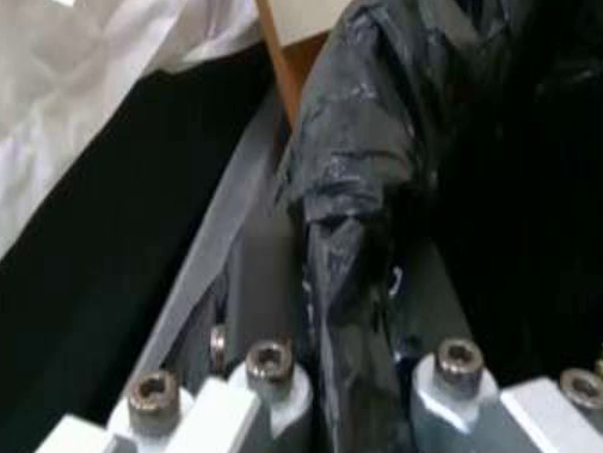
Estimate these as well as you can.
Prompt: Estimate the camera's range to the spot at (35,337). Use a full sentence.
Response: In camera coordinates, the spot at (35,337) has a depth of 38.1 cm.

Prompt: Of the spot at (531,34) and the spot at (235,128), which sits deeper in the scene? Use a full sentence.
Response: Of the two, the spot at (531,34) and the spot at (235,128), the farther is the spot at (235,128).

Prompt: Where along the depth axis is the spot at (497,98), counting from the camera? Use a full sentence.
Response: The spot at (497,98) sits 15.0 cm from the camera.

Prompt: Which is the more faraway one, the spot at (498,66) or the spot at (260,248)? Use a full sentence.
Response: Of the two, the spot at (498,66) and the spot at (260,248), the farther is the spot at (498,66).

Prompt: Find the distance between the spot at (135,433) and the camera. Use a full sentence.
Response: The spot at (135,433) lies at roughly 8.7 cm from the camera.

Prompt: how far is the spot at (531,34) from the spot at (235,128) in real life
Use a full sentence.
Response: As the crow flies, the spot at (235,128) to the spot at (531,34) is 53.0 cm.

